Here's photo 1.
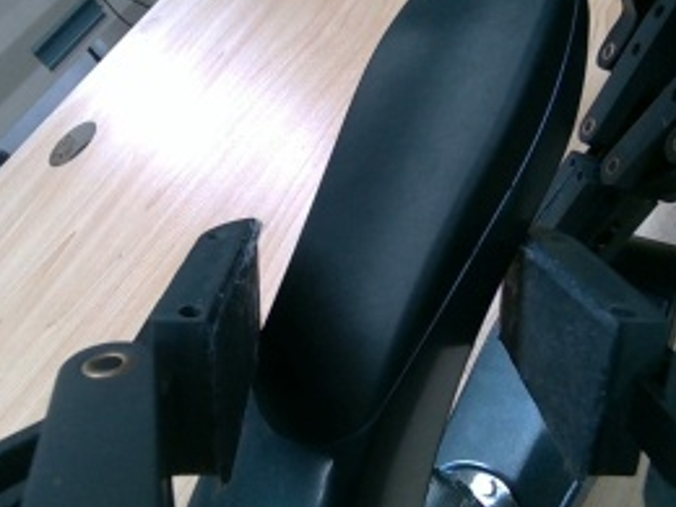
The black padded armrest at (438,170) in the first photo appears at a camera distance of 8 cm.
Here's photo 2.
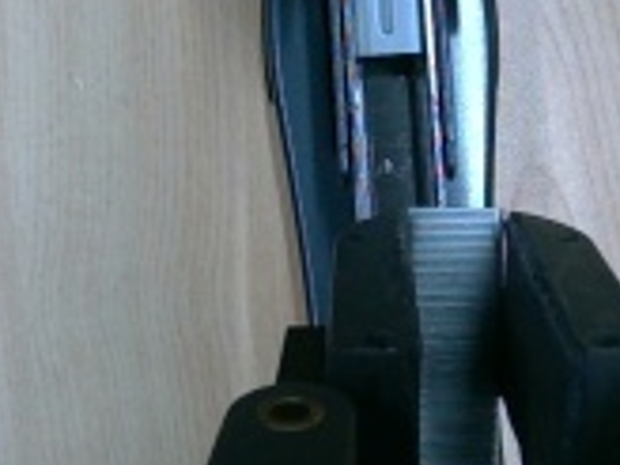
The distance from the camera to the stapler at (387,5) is 15 cm.
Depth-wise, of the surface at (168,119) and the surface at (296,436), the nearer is the surface at (296,436).
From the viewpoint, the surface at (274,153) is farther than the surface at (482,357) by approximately 10 cm.
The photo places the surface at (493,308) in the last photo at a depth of 10 cm.
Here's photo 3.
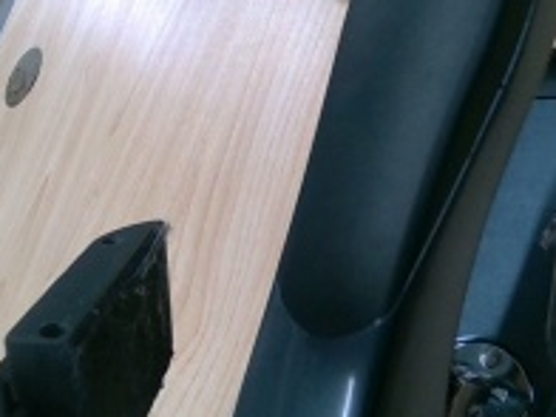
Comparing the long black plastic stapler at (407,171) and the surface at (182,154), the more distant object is the surface at (182,154).
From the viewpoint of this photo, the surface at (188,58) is 34 cm away.
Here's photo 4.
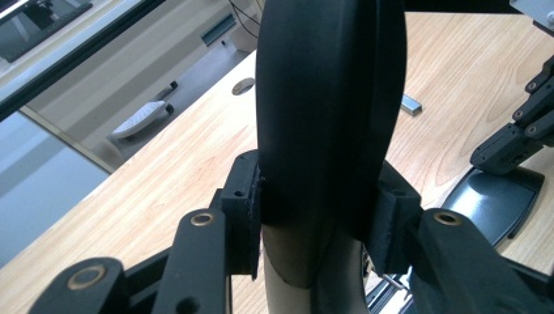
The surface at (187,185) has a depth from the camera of 42 cm.
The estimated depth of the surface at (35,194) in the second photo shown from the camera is 20 cm.
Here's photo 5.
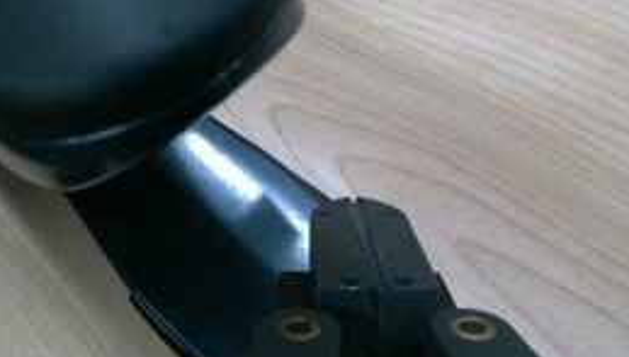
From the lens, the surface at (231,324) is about 11 cm away.
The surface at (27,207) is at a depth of 16 cm.
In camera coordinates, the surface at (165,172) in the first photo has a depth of 37 cm.
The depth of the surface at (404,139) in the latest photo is 15 cm.
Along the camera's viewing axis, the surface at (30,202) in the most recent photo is 16 cm out.
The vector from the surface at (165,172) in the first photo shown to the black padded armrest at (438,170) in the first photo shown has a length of 32 cm.
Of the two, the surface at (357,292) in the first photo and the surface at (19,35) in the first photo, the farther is the surface at (19,35) in the first photo.
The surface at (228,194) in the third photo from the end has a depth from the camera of 28 cm.
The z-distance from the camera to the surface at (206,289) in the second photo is 20 cm.
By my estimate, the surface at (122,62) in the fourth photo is 129 cm from the camera.
